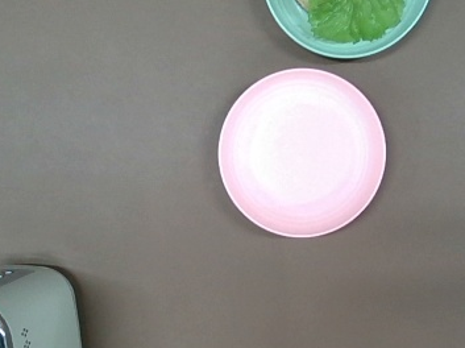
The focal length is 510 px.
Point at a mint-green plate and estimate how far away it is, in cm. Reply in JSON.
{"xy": [295, 20], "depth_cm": 60.3}
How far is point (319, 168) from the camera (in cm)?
63.5
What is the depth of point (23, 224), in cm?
66.0
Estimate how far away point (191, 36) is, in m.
0.621
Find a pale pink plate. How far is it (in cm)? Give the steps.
Pixel: (300, 146)
Edge pixels: (302, 69), (302, 236)
Size in the image = 236 - 69 = 167 px
Real size: about 20.0 cm
Distance = focal length * real size / size in the image = 510 * 20.0 / 167 = 61.1 cm
